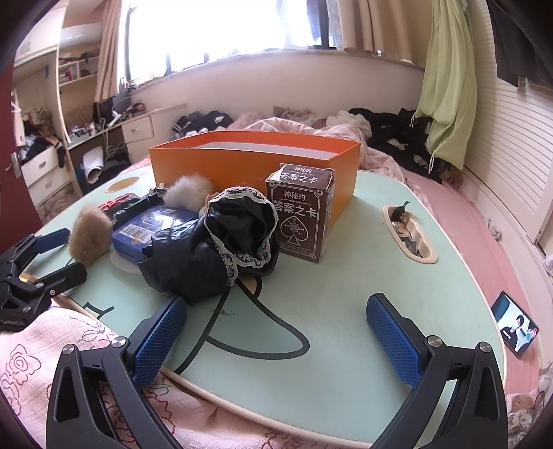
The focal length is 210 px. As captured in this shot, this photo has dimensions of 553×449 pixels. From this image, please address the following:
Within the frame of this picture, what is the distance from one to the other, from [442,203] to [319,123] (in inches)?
32.19

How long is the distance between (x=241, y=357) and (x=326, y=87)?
1412mm

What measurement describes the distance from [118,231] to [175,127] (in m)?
1.543

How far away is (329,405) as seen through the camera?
6.9cm

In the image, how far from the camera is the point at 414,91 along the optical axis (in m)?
0.878

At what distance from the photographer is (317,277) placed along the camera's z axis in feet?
0.448

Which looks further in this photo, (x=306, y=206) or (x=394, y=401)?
(x=306, y=206)

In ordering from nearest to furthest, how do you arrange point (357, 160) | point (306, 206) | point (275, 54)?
1. point (306, 206)
2. point (357, 160)
3. point (275, 54)

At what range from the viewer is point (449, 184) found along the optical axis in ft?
2.418

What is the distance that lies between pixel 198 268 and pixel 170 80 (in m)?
1.929

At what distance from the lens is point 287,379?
0.081 metres

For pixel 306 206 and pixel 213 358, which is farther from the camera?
pixel 306 206

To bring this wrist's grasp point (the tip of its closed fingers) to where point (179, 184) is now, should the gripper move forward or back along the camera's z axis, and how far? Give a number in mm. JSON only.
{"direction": "forward", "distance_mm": 42}

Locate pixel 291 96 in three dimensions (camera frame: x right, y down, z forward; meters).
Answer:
(0.098, -0.887, 1.160)

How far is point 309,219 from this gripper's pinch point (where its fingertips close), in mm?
50

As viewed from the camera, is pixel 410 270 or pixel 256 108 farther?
pixel 256 108

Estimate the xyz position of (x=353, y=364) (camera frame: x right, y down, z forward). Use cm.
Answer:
(3.7, 6.3, 8.5)

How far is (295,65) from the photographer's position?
1.030 metres

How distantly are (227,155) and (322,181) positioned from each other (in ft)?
0.283

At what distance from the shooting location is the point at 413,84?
2.791 feet

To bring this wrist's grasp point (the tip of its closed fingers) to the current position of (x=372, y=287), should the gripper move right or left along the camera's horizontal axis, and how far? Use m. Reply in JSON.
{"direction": "right", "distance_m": 0.062}

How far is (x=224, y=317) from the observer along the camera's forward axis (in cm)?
11.1

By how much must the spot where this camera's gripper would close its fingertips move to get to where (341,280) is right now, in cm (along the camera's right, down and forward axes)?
(4.2, -0.7, 0.5)

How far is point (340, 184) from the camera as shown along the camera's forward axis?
0.172m

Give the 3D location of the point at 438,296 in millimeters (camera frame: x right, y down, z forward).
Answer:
(113, 43, 113)

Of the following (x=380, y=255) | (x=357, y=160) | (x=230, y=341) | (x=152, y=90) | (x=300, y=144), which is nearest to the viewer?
(x=230, y=341)

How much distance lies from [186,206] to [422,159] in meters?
1.156
